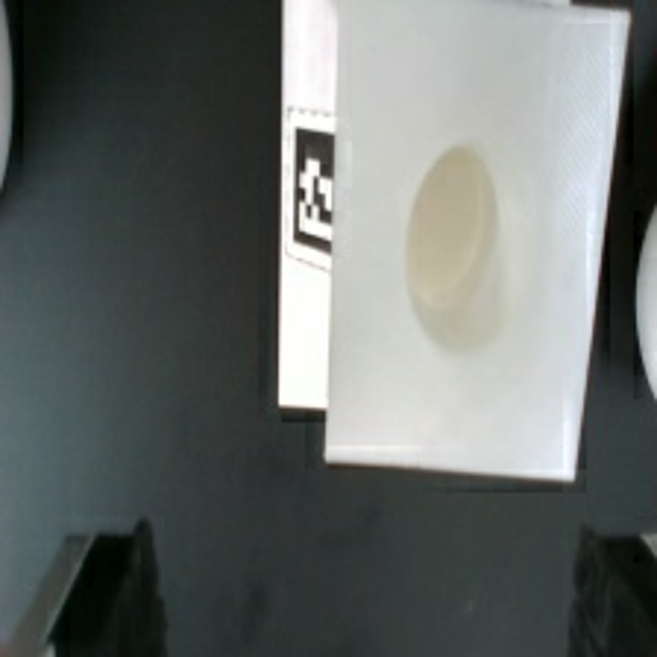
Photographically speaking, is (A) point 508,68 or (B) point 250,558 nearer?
(A) point 508,68

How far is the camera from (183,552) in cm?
17.7

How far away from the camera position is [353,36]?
0.281 feet

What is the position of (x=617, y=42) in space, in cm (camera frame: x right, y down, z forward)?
(5.4, -3.0, 8.9)

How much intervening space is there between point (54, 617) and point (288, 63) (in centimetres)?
11.0

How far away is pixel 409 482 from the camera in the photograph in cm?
17.5

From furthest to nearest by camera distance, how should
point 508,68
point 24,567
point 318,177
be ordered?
point 24,567, point 318,177, point 508,68

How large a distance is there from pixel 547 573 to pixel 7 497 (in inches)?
8.08

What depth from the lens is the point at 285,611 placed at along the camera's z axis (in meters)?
0.182

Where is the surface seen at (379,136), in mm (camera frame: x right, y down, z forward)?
(9, -20, 89)

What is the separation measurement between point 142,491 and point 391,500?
0.305ft

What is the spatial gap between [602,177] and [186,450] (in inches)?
5.49

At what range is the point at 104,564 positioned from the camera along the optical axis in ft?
0.239

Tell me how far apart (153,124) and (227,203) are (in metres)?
0.027

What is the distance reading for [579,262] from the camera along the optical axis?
0.095 m

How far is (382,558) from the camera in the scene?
0.589 feet

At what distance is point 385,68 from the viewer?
0.285 feet

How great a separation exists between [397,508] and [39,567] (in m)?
0.136

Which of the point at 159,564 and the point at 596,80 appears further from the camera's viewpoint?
the point at 159,564

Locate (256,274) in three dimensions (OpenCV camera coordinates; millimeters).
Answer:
(-27, -10, 160)

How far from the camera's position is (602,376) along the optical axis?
170 mm

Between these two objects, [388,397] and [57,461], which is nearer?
[388,397]

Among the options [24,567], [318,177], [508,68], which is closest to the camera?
[508,68]
